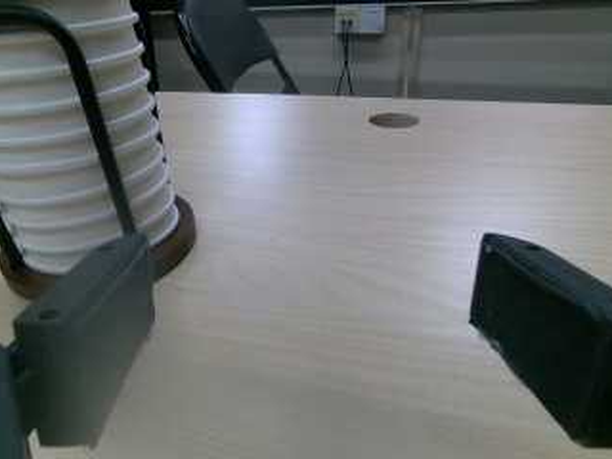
The distance between the lens and the wall socket near (360, 20) is 1446mm.
The distance between the lens and pixel (291, 299) is 197mm.
The distance between the lens and pixel (201, 196) is 292mm.
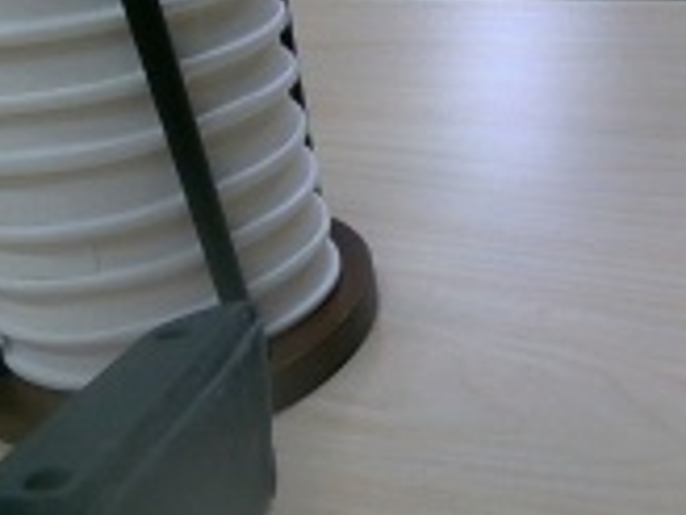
The distance between the lens and pixel (248, 73) is 206mm.
The distance between the lens and pixel (642, 194) is 287mm.
The distance between the lens and pixel (345, 320) is 234mm.
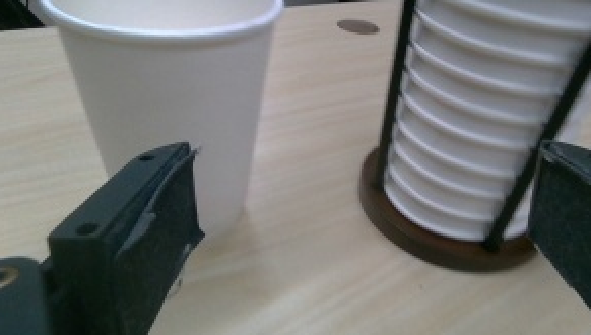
The distance between the lens and the cup near (163, 78) is 154mm.
The distance between the lens and pixel (581, 234) is 79mm.
The distance between the lens and pixel (295, 3) is 1821mm.
